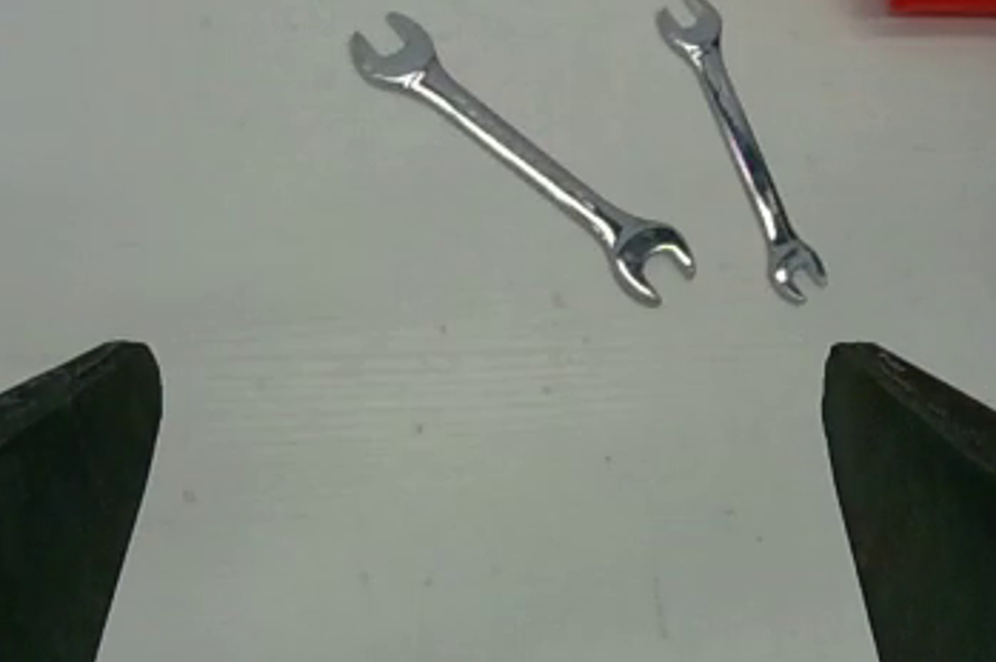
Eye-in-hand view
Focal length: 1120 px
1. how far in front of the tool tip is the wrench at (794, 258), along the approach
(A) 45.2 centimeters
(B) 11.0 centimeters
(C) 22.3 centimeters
C
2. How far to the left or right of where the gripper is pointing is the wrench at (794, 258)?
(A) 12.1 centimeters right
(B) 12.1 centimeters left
A
